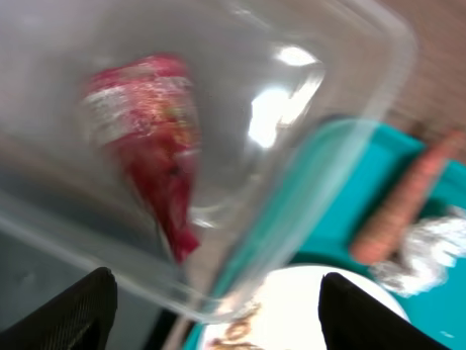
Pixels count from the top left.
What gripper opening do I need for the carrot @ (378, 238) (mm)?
Probably around 23mm.
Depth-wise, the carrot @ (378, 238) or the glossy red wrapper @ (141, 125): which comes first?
The glossy red wrapper is closest.
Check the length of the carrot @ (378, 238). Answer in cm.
around 12.0cm
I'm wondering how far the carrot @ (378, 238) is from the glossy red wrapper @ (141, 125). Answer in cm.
Approximately 19.6cm.
